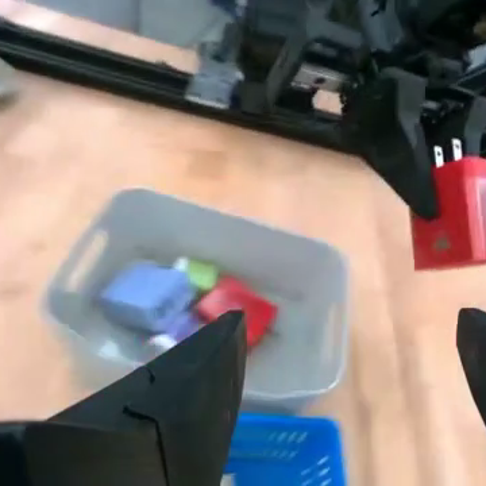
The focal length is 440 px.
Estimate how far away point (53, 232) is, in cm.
38.7
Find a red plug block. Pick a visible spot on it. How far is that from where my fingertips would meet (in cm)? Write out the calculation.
Where the fingertips would meet: pixel (350, 324), depth ≈ 11.0 cm
Red plug block: pixel (232, 296), depth ≈ 36.4 cm
Forward = object depth - fingertip depth = 36.4 - 11.0 = 25.4 cm
Right of the fingertips ≈ -7.4 cm
Down from the fingertips ≈ 2.1 cm
Straight-line distance = √(forward² + right² + down²) = √(25.4² + (-7.4)² + 2.1²) = 26.5 cm
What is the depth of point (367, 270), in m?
0.48
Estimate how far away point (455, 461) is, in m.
0.36
